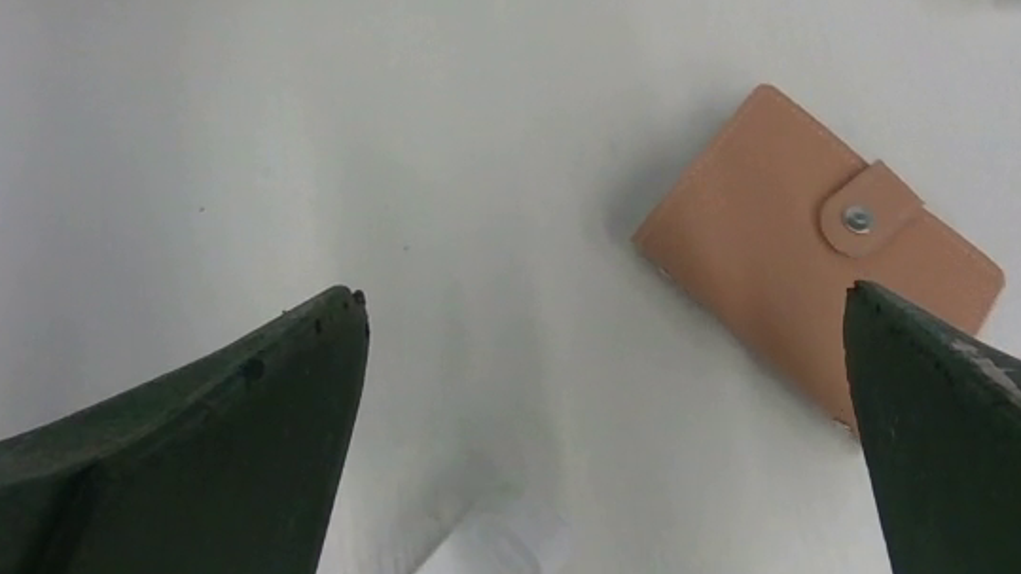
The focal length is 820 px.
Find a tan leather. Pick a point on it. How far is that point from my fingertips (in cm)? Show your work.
Where the fingertips would meet: pixel (603, 302), depth ≈ 14.9 cm
Tan leather: pixel (749, 235), depth ≈ 25.8 cm
Forward = object depth - fingertip depth = 25.8 - 14.9 = 10.9 cm
Right of the fingertips ≈ 4.4 cm
Down from the fingertips ≈ -0.7 cm
Total distance = √(forward² + right² + down²) = √(10.9² + 4.4² + (-0.7)²) = 11.8 cm
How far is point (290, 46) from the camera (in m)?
0.286
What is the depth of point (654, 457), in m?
0.256
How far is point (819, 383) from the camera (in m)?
0.250
